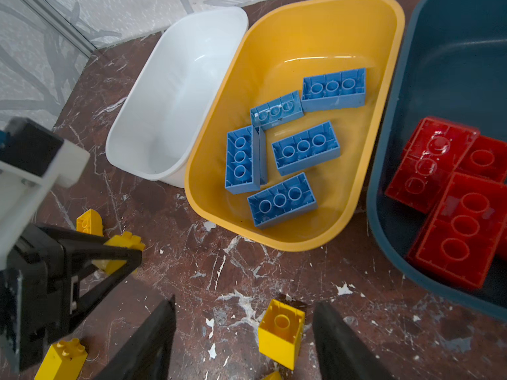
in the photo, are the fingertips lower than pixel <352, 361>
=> No.
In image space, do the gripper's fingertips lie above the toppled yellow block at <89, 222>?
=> No.
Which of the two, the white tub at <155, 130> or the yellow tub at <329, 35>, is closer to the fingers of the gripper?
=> The closer one is the yellow tub.
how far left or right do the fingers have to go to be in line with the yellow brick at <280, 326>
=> Close to 1.4 inches right.
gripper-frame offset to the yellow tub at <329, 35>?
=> The TCP reaches the yellow tub at <329, 35> after a tool-frame translation of 4.2 inches right, 4.5 inches up and 9.5 inches forward.
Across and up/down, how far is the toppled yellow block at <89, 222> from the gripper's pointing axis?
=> Move the gripper 9.0 inches left and 4.7 inches down.
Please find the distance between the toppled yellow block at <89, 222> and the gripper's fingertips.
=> I estimate 13.4 inches.
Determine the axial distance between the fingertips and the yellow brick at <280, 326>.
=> 2.2 inches along the approach axis.
